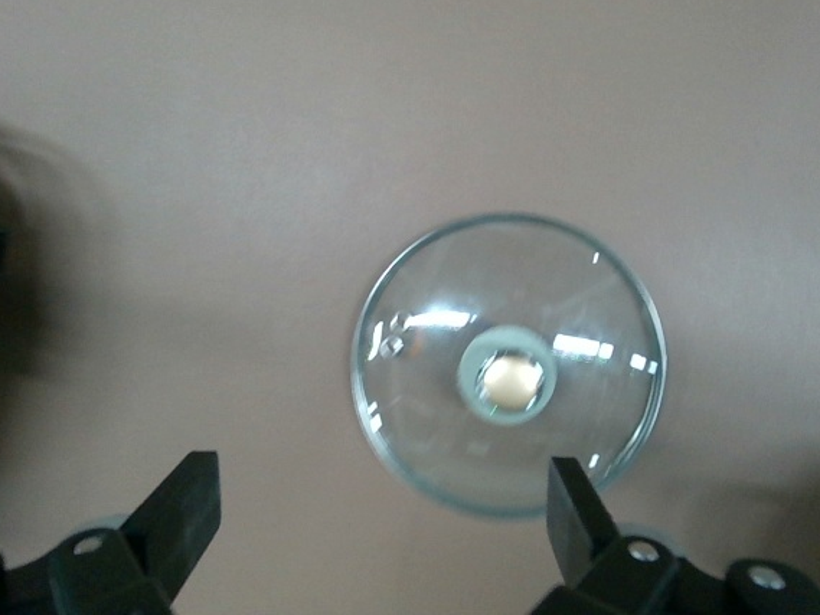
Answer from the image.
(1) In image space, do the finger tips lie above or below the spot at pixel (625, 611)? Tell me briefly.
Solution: In the 2D image, the finger tips are above the spot at pixel (625, 611).
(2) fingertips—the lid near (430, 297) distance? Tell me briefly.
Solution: Estimated at 285mm.
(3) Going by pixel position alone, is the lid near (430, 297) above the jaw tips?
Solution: Yes.
